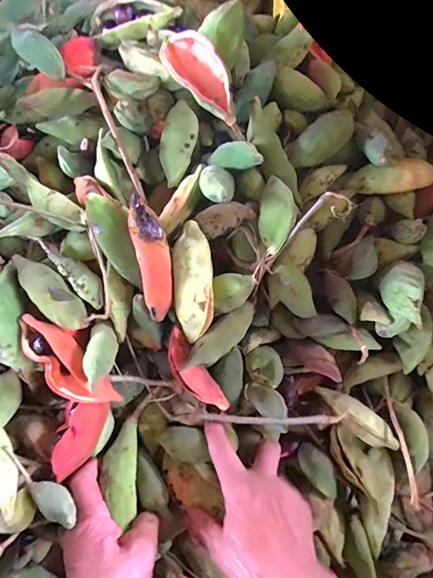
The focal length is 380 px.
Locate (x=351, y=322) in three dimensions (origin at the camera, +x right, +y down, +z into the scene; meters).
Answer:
(0.135, 0.034, 0.378)

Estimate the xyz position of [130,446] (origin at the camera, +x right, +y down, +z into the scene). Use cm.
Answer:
(-8.3, 15.3, 36.7)

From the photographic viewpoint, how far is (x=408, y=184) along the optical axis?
1.251 feet

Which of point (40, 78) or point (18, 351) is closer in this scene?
point (18, 351)

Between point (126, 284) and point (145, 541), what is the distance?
0.22 metres

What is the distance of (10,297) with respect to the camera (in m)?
0.35

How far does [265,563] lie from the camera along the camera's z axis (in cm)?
26.9

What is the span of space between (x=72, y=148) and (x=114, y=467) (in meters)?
0.35

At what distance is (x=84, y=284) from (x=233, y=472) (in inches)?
8.36

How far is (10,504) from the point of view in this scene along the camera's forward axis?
1.075 feet

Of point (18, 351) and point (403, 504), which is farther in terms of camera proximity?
point (403, 504)

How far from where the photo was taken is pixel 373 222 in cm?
38.4

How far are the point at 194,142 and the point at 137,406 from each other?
276mm

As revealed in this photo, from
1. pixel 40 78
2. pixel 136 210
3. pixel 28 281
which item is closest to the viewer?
pixel 136 210

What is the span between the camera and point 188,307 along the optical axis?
33.1cm

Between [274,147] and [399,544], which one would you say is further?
[399,544]

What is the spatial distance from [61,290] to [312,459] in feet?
0.95

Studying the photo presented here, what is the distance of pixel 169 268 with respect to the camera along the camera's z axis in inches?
12.77

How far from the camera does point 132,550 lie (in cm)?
30.3

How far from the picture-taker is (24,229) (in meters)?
0.36

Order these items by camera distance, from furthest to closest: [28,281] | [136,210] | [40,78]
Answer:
[40,78] > [28,281] > [136,210]

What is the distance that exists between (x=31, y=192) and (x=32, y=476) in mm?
267

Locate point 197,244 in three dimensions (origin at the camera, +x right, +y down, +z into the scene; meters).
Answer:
(-0.017, -0.039, 0.327)
